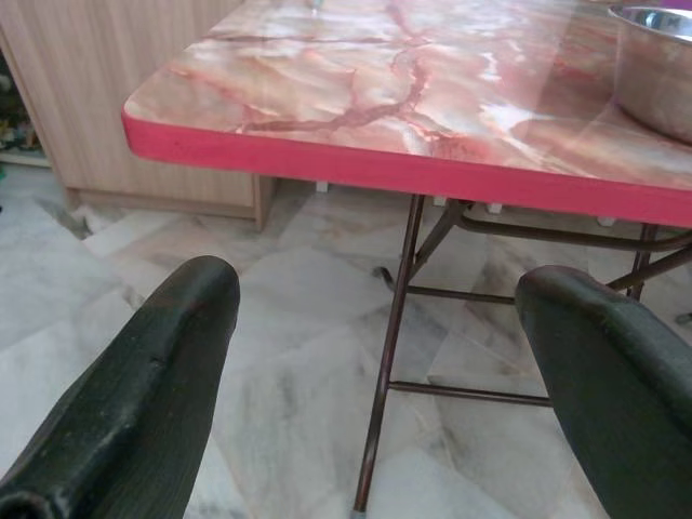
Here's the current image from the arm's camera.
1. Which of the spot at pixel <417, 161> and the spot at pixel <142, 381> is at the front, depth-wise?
spot at pixel <142, 381>
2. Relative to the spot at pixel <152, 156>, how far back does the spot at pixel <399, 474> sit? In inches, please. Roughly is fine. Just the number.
24
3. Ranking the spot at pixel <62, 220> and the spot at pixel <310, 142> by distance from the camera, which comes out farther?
spot at pixel <62, 220>
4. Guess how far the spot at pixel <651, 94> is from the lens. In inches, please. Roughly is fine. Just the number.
9
